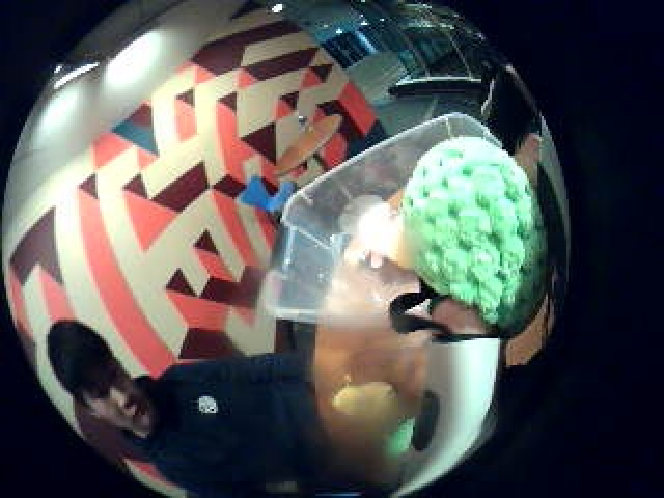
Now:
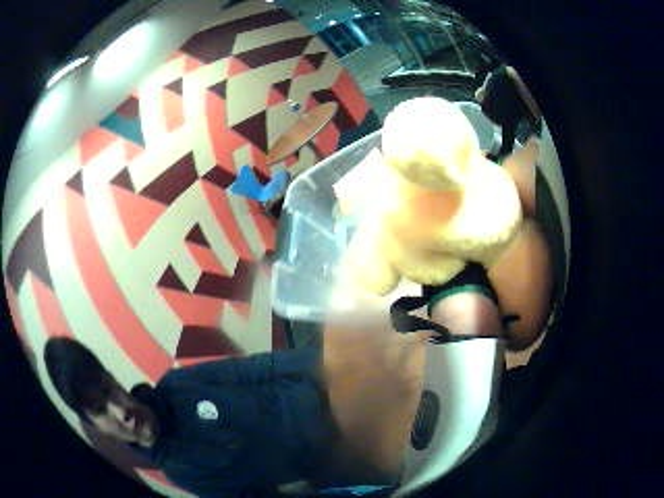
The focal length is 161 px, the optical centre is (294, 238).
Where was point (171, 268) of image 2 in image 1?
[180, 272]
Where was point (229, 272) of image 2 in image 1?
[235, 279]
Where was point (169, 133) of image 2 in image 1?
[181, 143]
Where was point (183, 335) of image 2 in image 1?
[188, 336]
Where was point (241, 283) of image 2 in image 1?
[247, 289]
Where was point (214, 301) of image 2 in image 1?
[220, 306]
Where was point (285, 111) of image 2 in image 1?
[293, 122]
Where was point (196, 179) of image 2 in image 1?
[206, 188]
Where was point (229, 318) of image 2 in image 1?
[233, 322]
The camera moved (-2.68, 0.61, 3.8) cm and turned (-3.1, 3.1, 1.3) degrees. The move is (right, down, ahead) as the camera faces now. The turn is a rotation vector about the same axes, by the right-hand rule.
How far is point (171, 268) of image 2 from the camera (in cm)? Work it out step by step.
Match in image 1: (180, 272)
Lens distortion: too large to triangulate
Estimated depth ≈ 100.1 cm
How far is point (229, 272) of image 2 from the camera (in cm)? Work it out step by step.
Match in image 1: (235, 279)
Lens distortion: small
Without the rotation = (235, 279) rotated by (3.1, -3.1, -1.3) degrees = (227, 272)
Parallax in x = 227 - 229 = -2 px, too small to triangulate
Estimated depth ≈ 143.8 cm
